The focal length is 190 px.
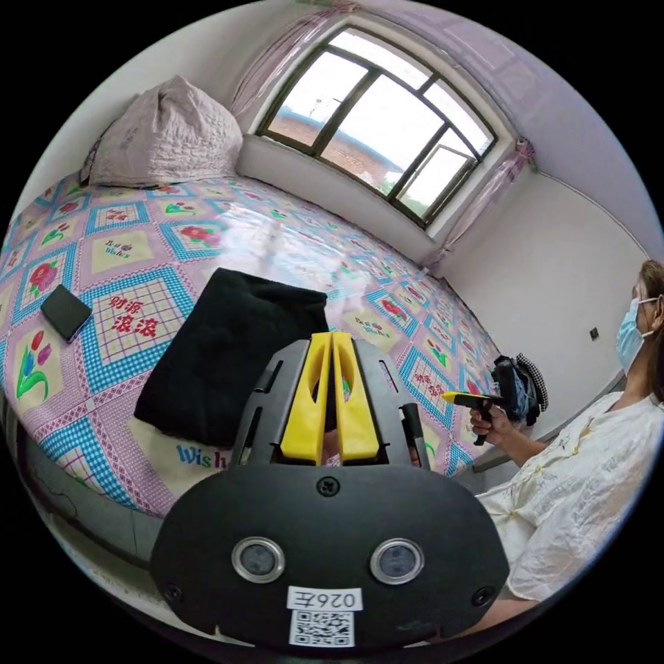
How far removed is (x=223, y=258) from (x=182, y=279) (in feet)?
0.443

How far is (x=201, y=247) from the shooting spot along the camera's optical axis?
40.3 centimetres

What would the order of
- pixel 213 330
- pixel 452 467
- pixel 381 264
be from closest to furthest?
pixel 213 330 < pixel 452 467 < pixel 381 264

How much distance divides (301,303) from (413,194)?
2.167 m

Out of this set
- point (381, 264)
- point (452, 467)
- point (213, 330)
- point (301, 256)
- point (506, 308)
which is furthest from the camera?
point (506, 308)

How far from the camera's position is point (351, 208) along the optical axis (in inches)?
64.36

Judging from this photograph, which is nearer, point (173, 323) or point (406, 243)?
point (173, 323)

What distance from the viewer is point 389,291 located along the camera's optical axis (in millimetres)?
826

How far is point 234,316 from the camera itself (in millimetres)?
274

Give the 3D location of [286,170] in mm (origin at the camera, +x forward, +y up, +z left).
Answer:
(1280, 1444, 417)

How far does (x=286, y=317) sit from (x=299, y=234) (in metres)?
0.595

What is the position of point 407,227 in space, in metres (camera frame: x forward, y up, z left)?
(1.773, 1.164, -0.767)

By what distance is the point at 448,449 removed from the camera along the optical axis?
1.275 feet

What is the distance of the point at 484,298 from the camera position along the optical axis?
1741 millimetres

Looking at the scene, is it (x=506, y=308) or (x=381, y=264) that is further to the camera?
(x=506, y=308)

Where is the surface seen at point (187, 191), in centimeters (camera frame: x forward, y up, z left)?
(58.3, 67.7, 68.5)

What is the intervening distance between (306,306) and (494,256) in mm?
2400

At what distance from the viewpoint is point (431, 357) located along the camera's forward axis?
2.056 ft

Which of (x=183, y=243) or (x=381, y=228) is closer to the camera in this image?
(x=183, y=243)

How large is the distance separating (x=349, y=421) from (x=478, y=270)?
2.541 m

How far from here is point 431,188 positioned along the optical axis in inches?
62.96

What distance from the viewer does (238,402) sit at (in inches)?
8.80

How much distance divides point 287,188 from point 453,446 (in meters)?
2.029
